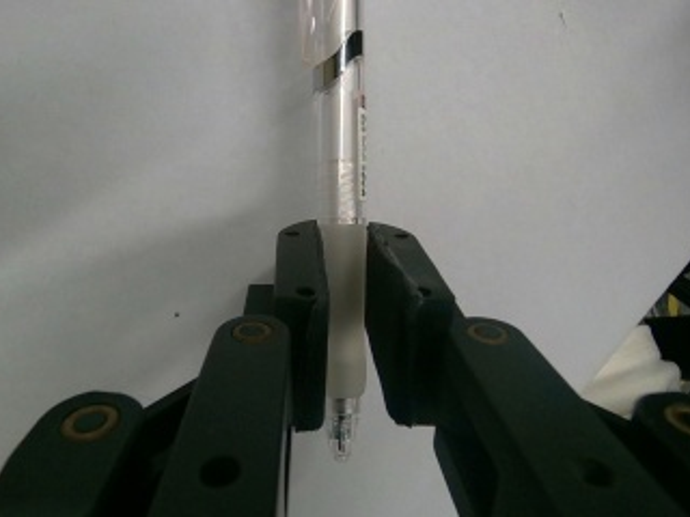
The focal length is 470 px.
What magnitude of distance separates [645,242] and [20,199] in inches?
8.81

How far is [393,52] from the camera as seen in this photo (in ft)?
0.45

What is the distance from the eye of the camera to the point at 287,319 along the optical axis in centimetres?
7.8

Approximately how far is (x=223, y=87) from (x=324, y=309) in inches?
2.59

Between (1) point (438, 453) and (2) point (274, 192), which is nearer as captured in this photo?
(1) point (438, 453)

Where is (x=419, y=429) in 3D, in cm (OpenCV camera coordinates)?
(2.3, 5.3, 14.7)

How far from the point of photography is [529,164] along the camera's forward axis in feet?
0.55

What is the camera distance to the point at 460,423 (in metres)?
0.07

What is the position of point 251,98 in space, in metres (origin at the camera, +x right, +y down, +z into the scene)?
(-0.024, -0.040, 0.116)

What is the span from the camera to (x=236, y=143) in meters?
0.12

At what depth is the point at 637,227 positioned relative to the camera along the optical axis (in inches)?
7.94

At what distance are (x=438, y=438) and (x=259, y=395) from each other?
0.124 feet

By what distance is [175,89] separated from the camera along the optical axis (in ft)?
0.35

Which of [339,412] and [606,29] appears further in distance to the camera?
[606,29]

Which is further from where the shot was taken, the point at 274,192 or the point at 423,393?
the point at 274,192

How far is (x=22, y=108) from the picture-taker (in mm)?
91

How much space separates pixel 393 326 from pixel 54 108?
0.274 ft
